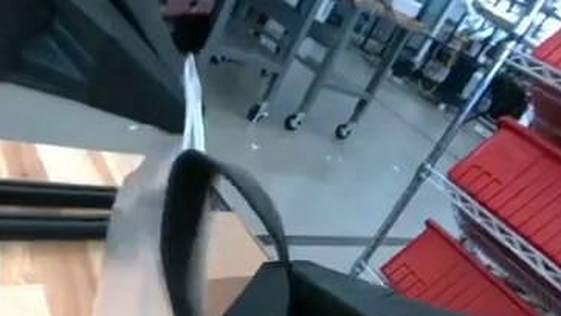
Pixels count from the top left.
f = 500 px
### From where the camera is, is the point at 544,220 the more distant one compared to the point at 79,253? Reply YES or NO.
YES

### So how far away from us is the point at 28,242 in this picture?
0.46 m from the camera.

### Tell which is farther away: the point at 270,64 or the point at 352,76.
the point at 352,76

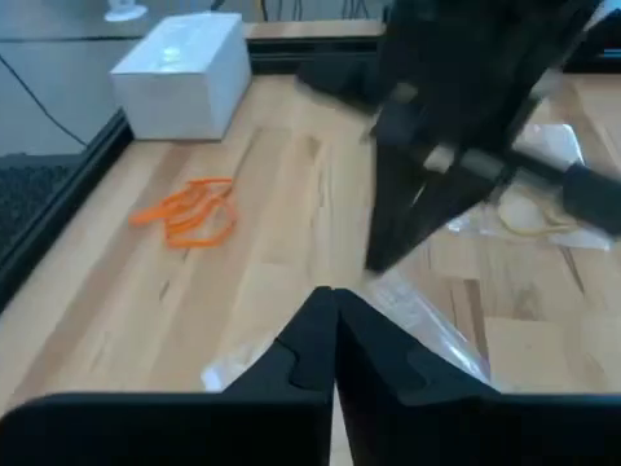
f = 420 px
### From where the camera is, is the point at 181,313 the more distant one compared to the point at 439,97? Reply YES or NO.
YES

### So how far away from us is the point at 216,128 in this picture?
0.45 m from the camera.

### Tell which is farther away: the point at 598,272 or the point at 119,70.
the point at 119,70

